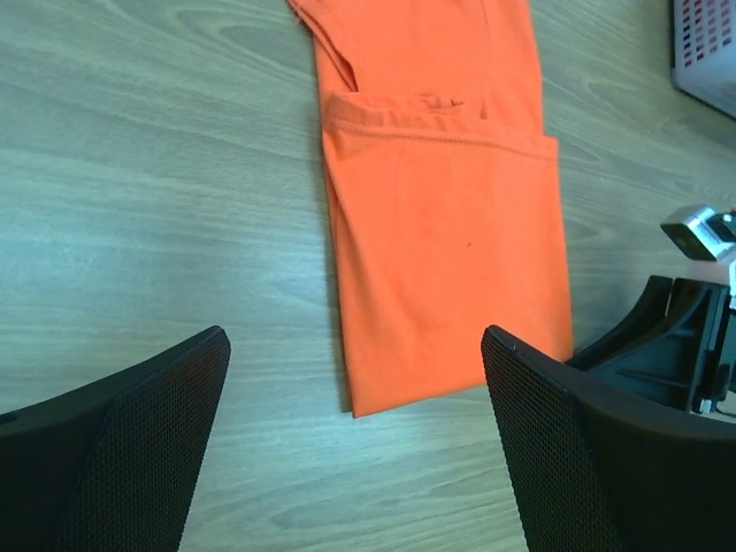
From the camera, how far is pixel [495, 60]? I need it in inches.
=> approx. 13.8 in
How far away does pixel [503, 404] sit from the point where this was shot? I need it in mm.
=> approx. 127 mm
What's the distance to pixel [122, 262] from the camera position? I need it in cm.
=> approx. 22.6 cm
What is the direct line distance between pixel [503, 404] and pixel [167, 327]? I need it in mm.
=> approx. 180 mm
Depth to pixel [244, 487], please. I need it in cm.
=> approx. 25.0 cm
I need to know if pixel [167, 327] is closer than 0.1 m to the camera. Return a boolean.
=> false
